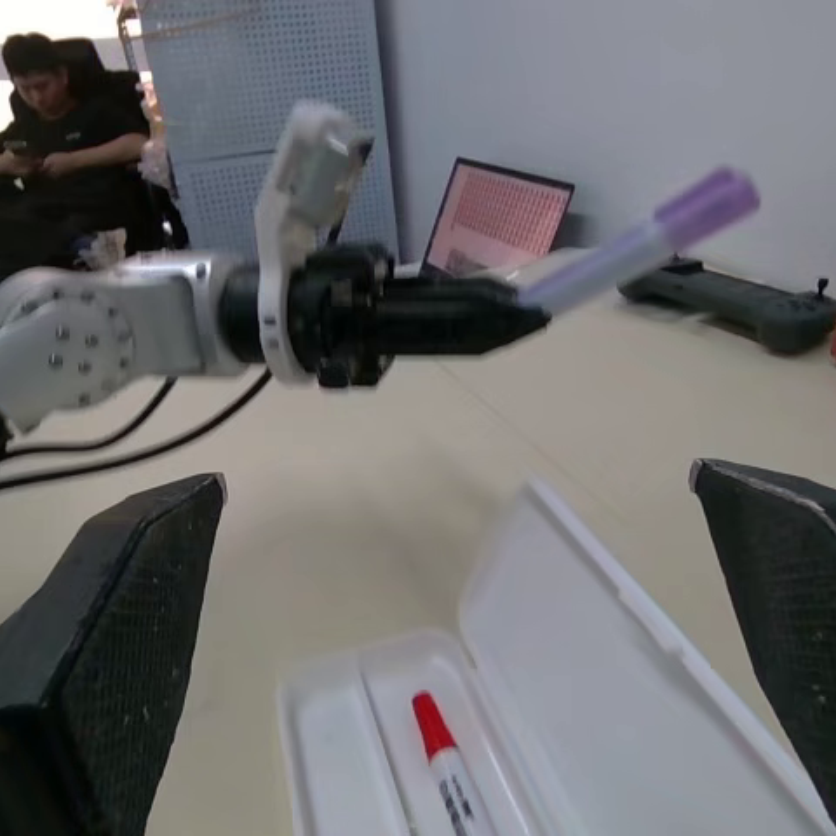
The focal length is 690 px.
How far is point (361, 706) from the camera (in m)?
0.303
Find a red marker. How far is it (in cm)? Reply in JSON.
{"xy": [460, 793], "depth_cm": 26.4}
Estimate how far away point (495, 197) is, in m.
1.119
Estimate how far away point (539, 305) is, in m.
0.281
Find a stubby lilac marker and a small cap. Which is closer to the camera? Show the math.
Stubby lilac marker: at (676, 230), depth ~ 25.5 cm
Small cap: at (436, 735), depth ~ 28.5 cm
Depths: 25.5 < 28.5
Closer: stubby lilac marker
